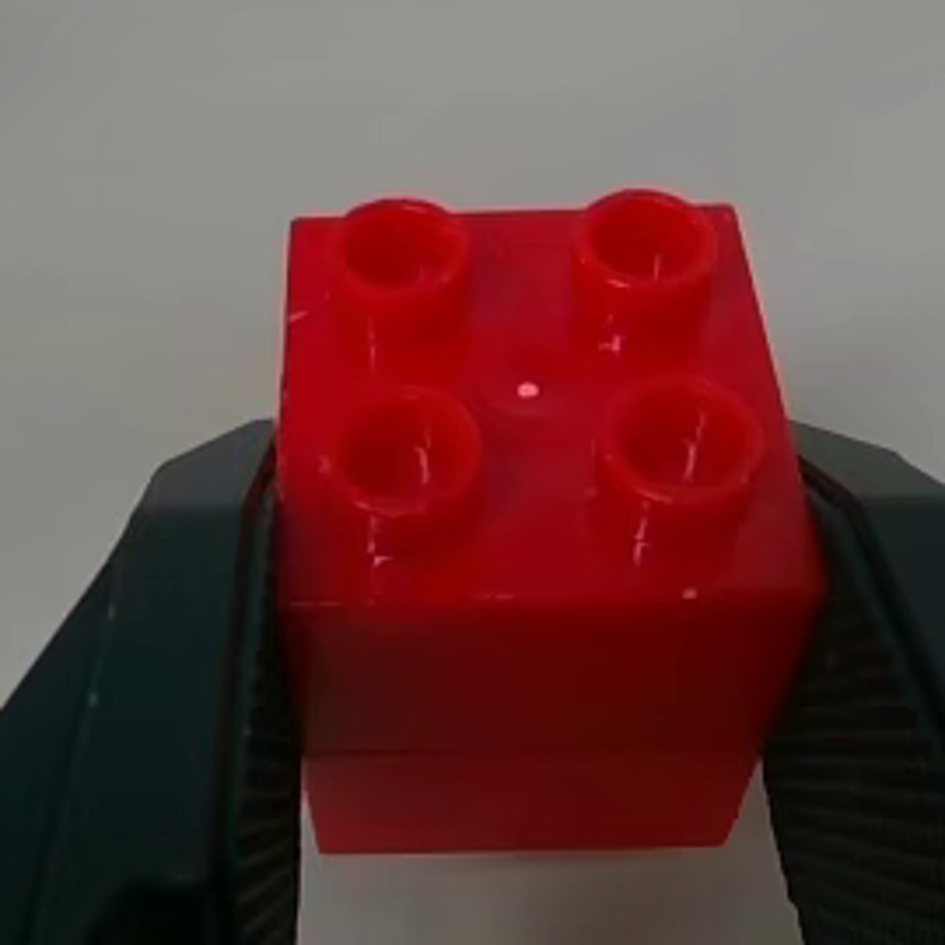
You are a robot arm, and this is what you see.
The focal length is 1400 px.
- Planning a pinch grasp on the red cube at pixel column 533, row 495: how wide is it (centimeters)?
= 2.9
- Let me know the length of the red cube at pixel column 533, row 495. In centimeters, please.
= 4.2
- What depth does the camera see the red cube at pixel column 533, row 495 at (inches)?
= 3.1
